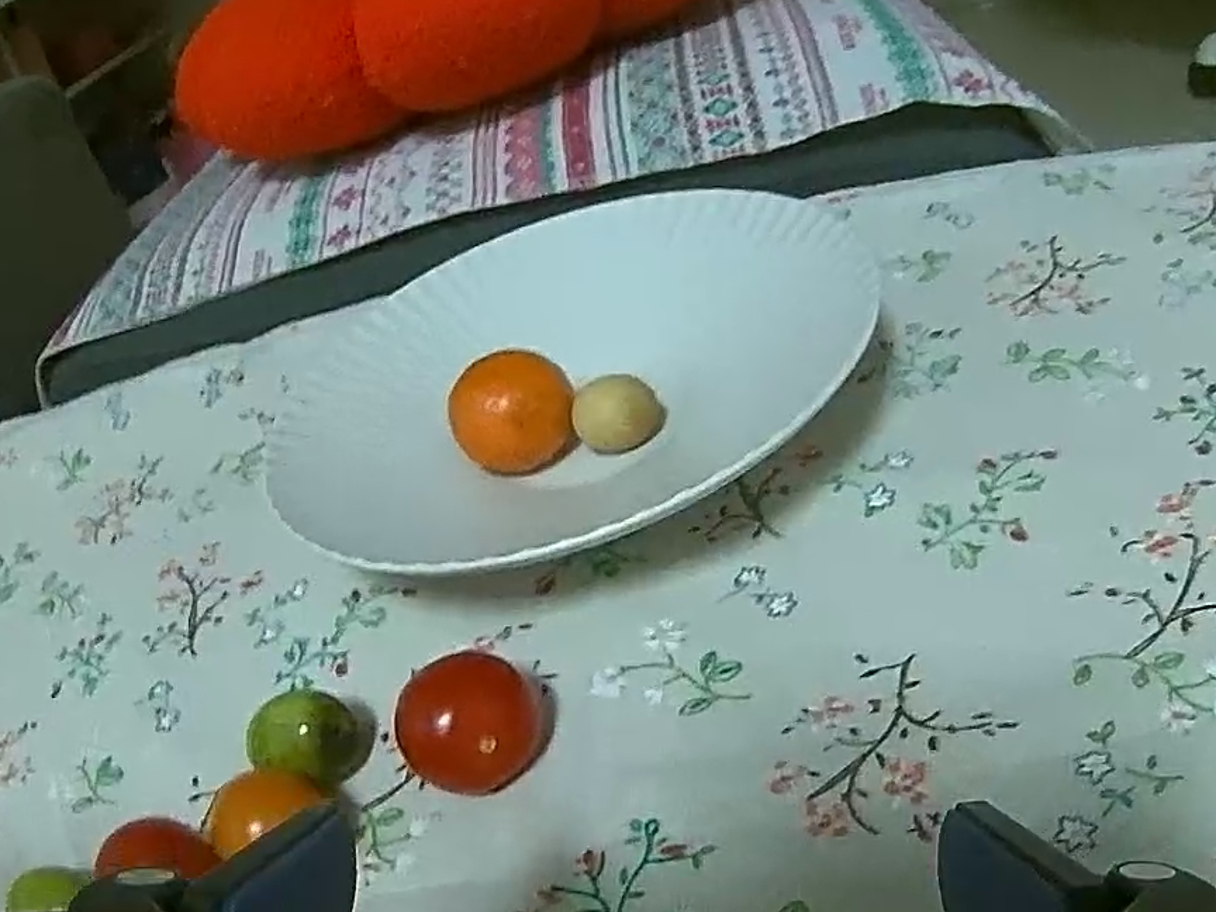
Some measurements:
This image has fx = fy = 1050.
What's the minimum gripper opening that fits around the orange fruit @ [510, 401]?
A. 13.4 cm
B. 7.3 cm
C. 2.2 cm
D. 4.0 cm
D. 4.0 cm
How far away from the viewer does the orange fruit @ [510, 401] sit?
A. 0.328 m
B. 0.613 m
A. 0.328 m
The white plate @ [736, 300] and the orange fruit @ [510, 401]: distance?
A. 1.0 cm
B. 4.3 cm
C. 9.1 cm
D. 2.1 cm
C. 9.1 cm
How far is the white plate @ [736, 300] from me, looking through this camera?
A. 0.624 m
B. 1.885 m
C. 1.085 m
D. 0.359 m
D. 0.359 m
